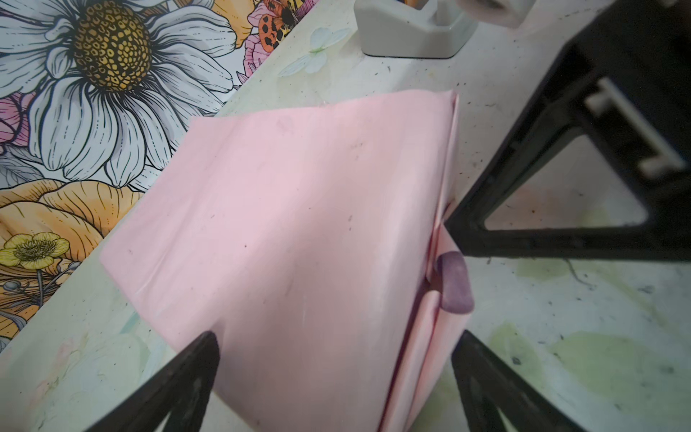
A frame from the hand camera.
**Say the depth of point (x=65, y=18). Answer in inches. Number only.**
11.3

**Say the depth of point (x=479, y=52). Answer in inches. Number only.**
8.6

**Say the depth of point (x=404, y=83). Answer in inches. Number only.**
9.5

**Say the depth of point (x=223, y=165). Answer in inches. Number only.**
7.0

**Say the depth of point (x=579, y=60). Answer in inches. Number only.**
2.8

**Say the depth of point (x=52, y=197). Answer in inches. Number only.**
13.3

